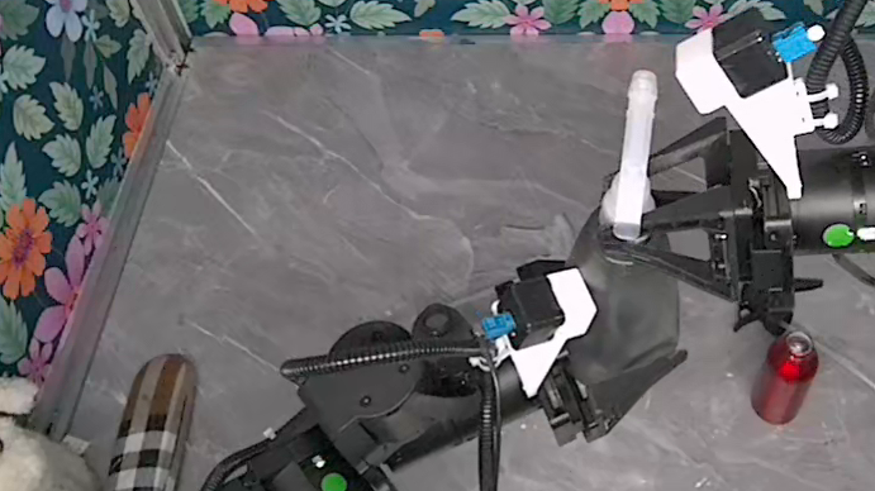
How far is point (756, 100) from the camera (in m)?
0.452
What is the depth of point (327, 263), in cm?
102.4
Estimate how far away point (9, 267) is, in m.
0.932
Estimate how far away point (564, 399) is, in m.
0.586
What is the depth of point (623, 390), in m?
0.578
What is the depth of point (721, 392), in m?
0.925
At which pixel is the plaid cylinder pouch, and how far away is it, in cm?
(150, 435), 86.7 cm
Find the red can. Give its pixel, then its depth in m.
(780, 389), 0.873 m
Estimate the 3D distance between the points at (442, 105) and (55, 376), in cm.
51.8
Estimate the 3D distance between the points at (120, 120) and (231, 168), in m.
0.182
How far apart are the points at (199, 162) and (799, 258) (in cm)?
83.5
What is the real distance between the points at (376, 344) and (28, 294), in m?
0.625
